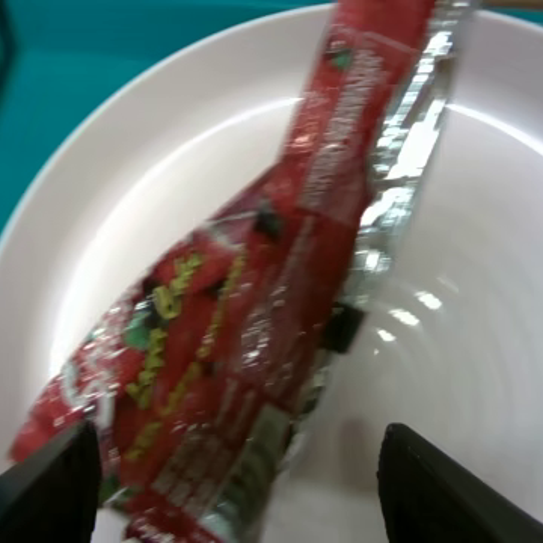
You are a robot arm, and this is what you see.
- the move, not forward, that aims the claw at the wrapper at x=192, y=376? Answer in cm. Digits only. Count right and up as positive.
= [-1.0, +0.3]
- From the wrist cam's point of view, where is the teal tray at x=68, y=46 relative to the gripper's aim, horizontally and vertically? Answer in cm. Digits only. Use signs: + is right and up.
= [-5.3, +7.1]
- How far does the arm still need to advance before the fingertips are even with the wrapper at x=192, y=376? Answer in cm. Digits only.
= 2.0
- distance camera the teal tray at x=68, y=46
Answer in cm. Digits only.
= 15.1
